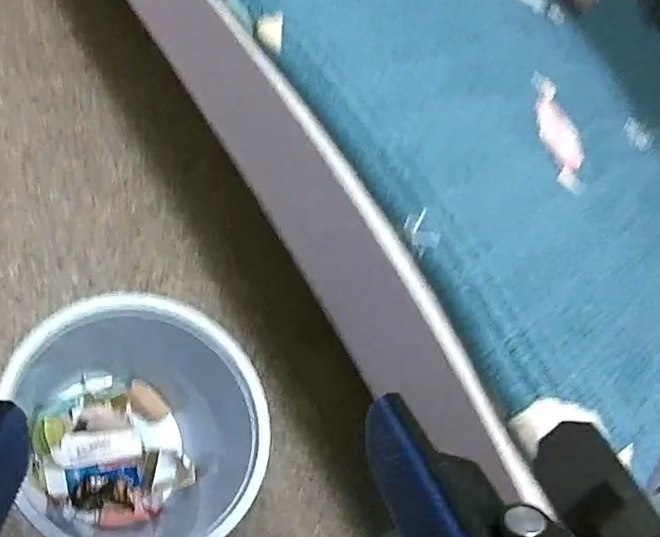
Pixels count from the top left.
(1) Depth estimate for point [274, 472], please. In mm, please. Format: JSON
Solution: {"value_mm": 760}
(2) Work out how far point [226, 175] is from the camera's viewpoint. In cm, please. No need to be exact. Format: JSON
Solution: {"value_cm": 91}
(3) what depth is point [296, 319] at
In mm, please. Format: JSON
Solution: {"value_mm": 861}
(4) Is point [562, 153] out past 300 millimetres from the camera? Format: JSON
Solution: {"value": true}
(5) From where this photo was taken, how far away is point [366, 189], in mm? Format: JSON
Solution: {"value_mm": 478}
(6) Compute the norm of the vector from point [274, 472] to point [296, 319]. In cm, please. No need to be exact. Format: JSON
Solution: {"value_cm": 23}
